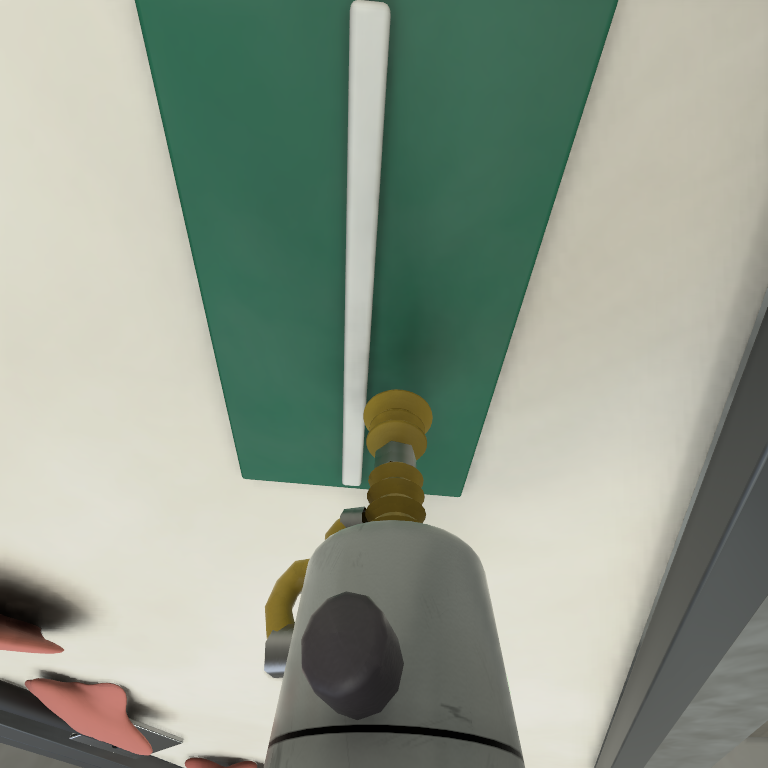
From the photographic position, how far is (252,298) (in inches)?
5.06

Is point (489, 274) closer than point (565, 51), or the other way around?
point (565, 51)

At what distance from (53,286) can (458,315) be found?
159 millimetres

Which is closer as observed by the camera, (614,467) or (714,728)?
(614,467)

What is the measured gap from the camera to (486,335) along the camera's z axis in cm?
13.3

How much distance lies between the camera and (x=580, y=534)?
8.30 inches

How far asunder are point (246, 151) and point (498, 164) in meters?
0.075

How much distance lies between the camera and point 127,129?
106mm

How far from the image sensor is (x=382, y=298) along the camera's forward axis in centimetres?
12.6

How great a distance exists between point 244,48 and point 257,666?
479mm

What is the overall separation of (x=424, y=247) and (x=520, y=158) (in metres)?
0.036

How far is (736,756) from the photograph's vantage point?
3415mm

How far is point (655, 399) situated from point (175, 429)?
229 millimetres

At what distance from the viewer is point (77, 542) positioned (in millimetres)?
239

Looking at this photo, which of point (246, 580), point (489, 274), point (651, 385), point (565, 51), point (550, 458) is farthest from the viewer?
point (246, 580)

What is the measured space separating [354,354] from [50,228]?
11.7 centimetres

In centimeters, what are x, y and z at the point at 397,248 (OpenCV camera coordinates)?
(0.5, -4.6, 11.6)

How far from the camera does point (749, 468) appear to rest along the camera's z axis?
0.148 meters

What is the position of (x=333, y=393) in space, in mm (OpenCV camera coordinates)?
(-22, 4, 151)

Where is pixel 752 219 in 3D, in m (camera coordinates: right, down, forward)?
(0.121, -0.054, 0.113)

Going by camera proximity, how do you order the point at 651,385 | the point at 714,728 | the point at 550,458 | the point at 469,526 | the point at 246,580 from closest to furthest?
the point at 651,385 < the point at 550,458 < the point at 469,526 < the point at 246,580 < the point at 714,728

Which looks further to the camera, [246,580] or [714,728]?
[714,728]

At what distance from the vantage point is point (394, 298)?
12.6 centimetres
